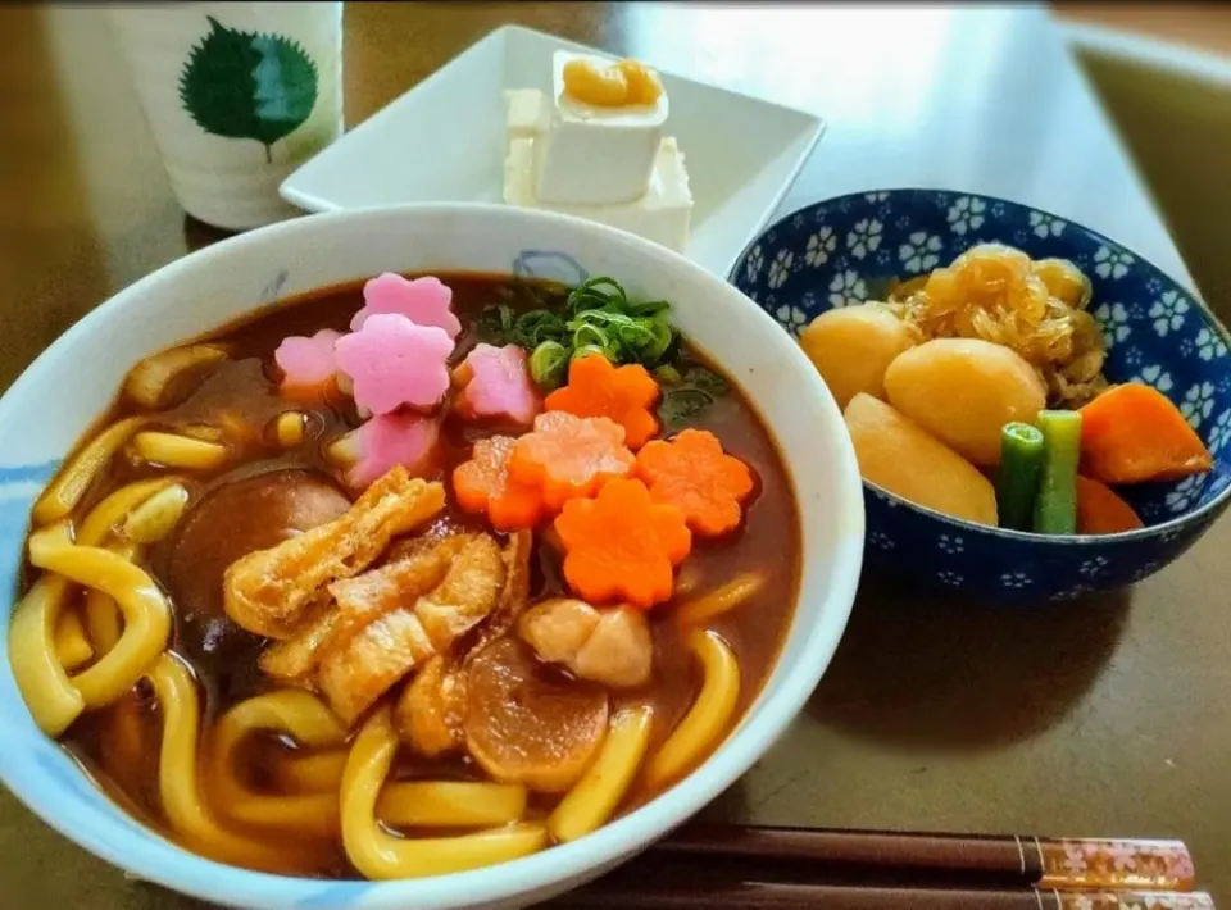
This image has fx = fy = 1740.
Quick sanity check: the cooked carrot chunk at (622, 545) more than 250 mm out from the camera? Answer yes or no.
Yes
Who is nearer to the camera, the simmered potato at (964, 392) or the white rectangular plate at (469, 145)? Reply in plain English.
Of the simmered potato at (964, 392) and the white rectangular plate at (469, 145), the shallower in depth is the simmered potato.
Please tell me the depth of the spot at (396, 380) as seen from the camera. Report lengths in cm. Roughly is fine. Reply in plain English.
From the viewpoint of this photo, the spot at (396, 380) is 41 cm away.
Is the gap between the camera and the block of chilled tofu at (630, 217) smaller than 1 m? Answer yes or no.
Yes
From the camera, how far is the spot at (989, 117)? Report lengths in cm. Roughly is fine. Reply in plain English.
Relative to the camera, the spot at (989, 117) sits at a depth of 65 cm.
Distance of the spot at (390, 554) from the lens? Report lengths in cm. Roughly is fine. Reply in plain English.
The distance from the camera to the spot at (390, 554) is 39 cm.
